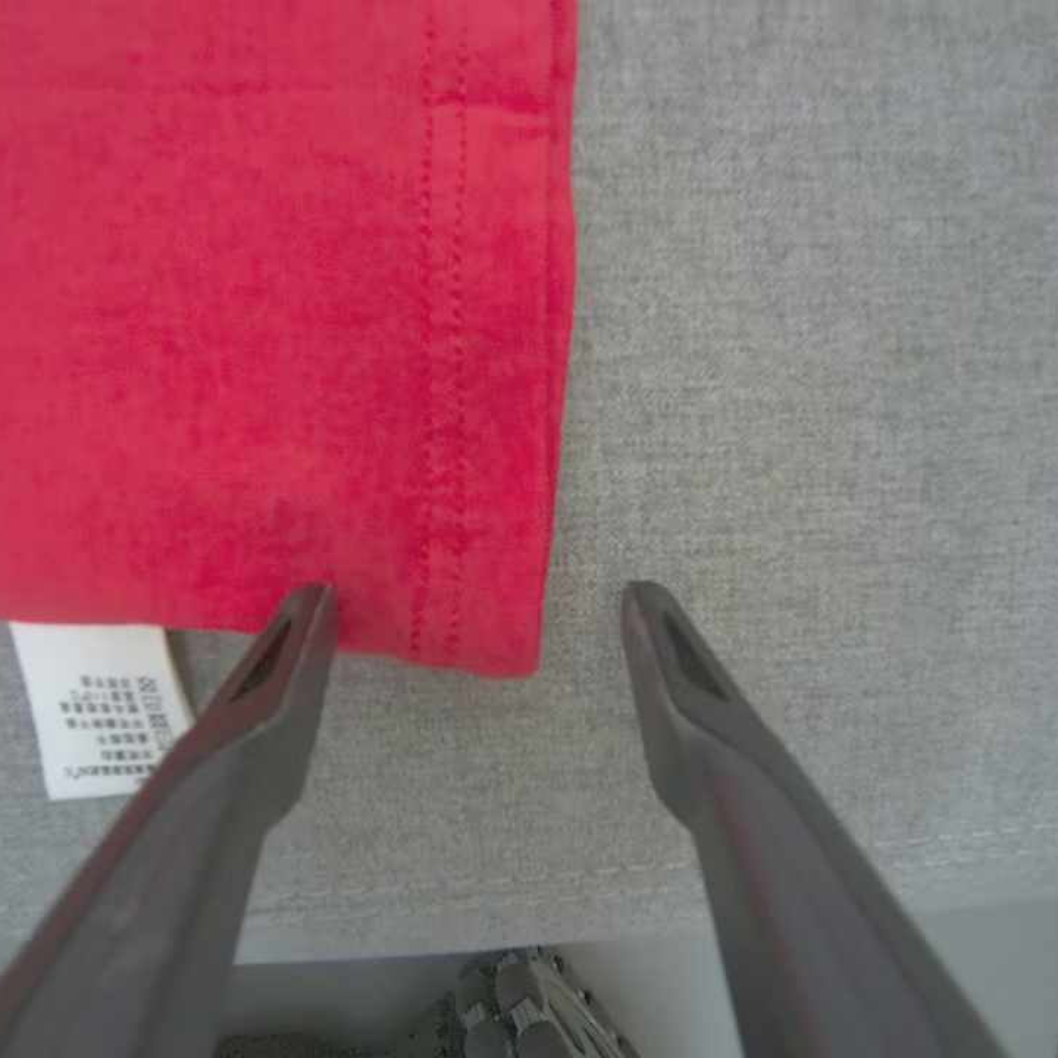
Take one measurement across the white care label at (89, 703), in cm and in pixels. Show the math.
Actual span ≈ 2.4 cm
Edge pixels: (31, 717), (183, 683)
Span in pixels = √((183 − 31)² + (717 − 683)²) = 156 px
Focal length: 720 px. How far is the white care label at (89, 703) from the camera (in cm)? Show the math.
Distance = focal length × actual span ÷ span in pixels = 720 × 2.4 ÷ 156 = 11.1 cm
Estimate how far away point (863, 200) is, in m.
0.108
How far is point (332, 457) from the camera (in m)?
0.104
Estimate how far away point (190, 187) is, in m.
0.100
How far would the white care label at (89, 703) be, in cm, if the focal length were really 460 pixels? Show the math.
Distance = focal length × actual span ÷ span in pixels = 460 × 2.4 ÷ 156 = 7.1 cm
